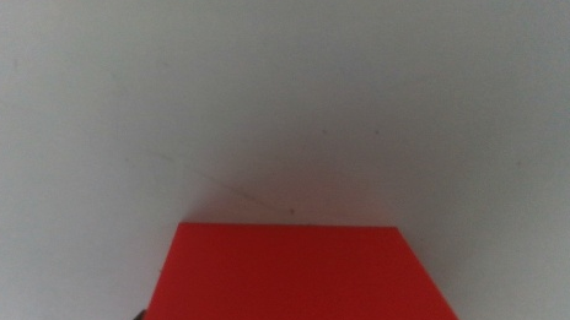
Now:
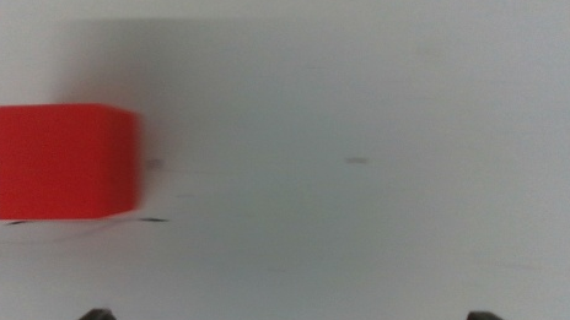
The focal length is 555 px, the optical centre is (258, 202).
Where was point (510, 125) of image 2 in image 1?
out of view
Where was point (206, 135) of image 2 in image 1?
out of view
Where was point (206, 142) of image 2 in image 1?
[568, 270]
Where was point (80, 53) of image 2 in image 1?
[282, 43]
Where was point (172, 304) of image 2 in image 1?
out of view
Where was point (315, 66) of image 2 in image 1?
out of view
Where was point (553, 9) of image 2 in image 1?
out of view
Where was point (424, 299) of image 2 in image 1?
out of view
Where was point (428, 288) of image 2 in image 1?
out of view
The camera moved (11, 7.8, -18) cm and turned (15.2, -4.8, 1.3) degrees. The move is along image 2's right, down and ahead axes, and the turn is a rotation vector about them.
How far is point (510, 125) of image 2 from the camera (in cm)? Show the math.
Match in image 1: out of view, so can't triangulate
Depth by eye ≈ 27.9 cm
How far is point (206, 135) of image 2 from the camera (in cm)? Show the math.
Match in image 1: out of view, so can't triangulate
Depth by eye ≈ 29.4 cm
